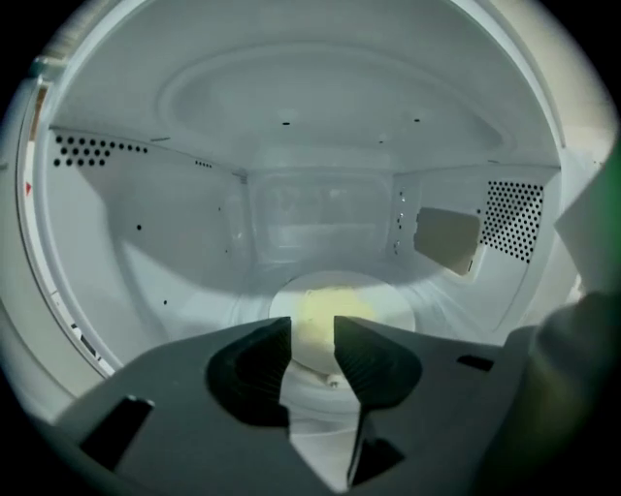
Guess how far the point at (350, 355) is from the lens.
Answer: 7.6 cm
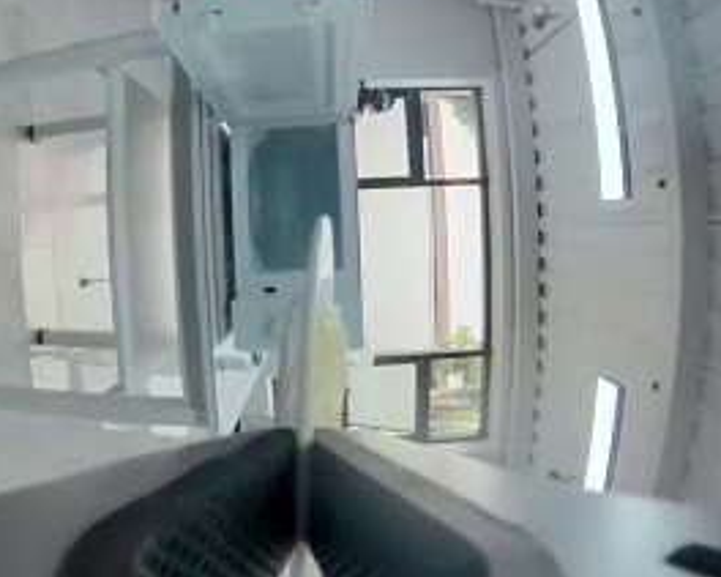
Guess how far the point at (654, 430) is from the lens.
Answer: 221.8 cm
